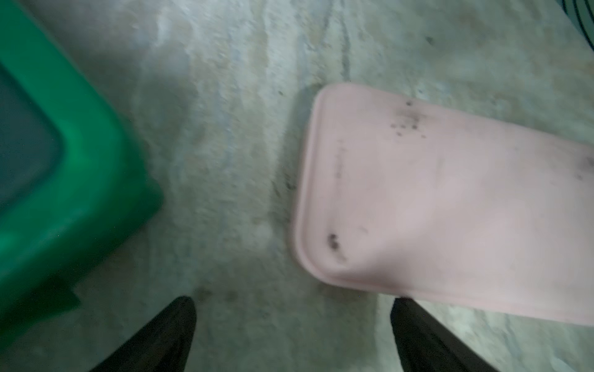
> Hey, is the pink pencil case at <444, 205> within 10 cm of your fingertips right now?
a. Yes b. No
a
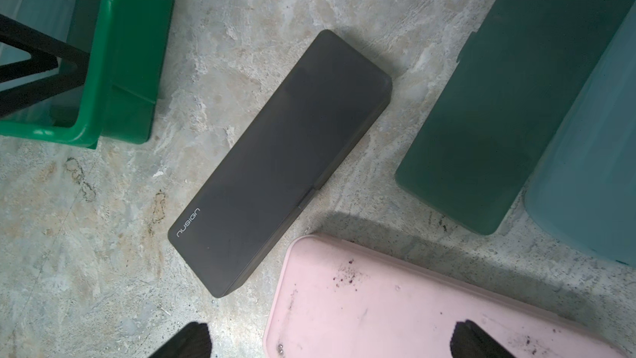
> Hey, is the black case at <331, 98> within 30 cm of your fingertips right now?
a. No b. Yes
b
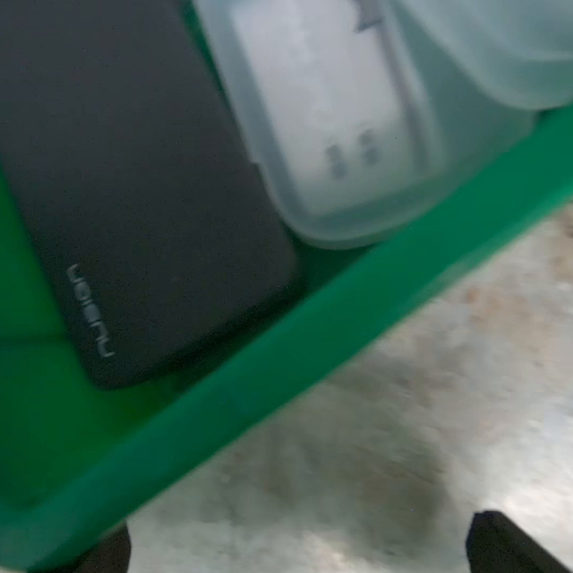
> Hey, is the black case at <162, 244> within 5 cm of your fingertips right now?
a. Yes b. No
b
